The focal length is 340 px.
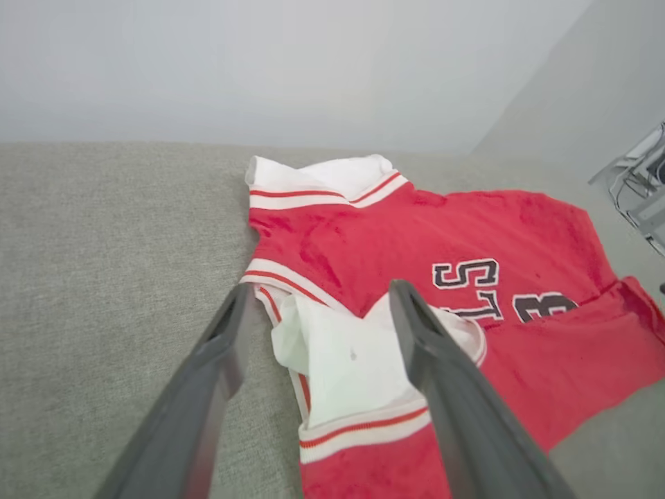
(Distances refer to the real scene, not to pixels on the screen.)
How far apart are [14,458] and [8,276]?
0.099m

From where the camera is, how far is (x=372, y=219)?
0.950 ft

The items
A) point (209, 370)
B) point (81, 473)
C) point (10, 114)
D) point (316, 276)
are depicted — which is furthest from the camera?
point (10, 114)

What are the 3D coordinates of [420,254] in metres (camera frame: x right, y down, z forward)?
(0.073, 0.004, 0.287)

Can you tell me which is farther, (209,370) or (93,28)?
(93,28)

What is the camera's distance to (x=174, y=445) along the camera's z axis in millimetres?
66

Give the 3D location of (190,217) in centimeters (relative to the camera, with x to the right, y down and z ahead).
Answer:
(-10.6, -2.4, 25.4)

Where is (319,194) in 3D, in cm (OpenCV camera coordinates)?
(-1.0, -4.5, 27.6)

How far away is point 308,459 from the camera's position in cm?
16.3

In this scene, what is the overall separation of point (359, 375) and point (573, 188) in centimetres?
59.5

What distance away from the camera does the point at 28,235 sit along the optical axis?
20.6 centimetres

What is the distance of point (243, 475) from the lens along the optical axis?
0.554ft

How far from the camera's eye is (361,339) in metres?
0.198

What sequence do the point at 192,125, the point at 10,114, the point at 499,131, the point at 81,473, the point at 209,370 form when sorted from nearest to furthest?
1. the point at 209,370
2. the point at 81,473
3. the point at 10,114
4. the point at 192,125
5. the point at 499,131

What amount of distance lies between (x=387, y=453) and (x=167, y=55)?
418 mm

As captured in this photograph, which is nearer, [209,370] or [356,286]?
[209,370]

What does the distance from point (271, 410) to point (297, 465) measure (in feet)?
0.098

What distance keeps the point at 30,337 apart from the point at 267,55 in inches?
14.82

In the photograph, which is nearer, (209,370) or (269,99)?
(209,370)

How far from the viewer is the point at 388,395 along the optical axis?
18.7 cm

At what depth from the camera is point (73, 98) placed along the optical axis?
1.150 feet

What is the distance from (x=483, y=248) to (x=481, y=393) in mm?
285

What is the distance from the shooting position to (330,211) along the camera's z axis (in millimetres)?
274
